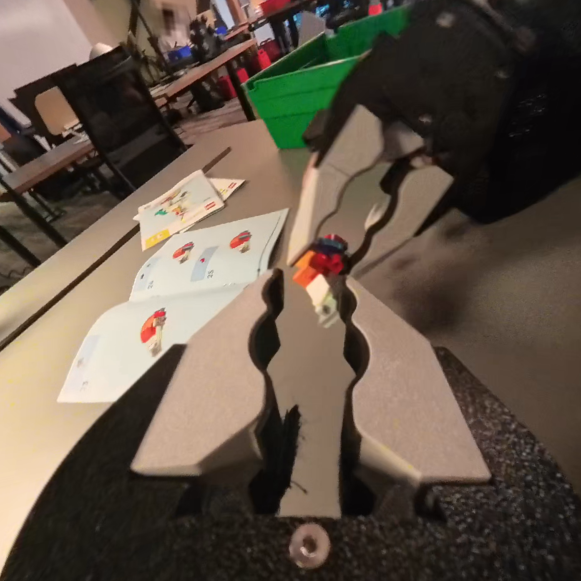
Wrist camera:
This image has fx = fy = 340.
Prompt: I'm trying to figure out if the open instruction booklet located at 183,302 or the green bin located at 296,102 is closer to the camera. Which?
Response: The open instruction booklet

Prompt: I'm trying to figure out if the surface at 142,276 or the assembly located at 320,267 is closer to the camera. Which?
Response: The assembly located at 320,267

Prompt: I'm trying to figure out if the surface at 508,254 or the surface at 147,94 is closer to the camera. Which?
Response: The surface at 508,254

Prompt: I'm trying to figure out if the surface at 329,433 or the surface at 206,356 is closer to the camera. Which?
Response: The surface at 206,356

Prompt: I'm trying to figure out if the surface at 464,0 or the surface at 205,76 is closer to the camera. Which?
Response: The surface at 464,0

Prompt: Estimate the distance that separates the green bin located at 296,102 and the open instruction booklet located at 183,302.
Response: 32.9 cm

Prompt: I want to know how far the assembly located at 320,267 is from the surface at 464,0.
Response: 14.7 cm

Prompt: Can you measure the surface at 205,76 to the surface at 206,356?
Response: 313.3 cm

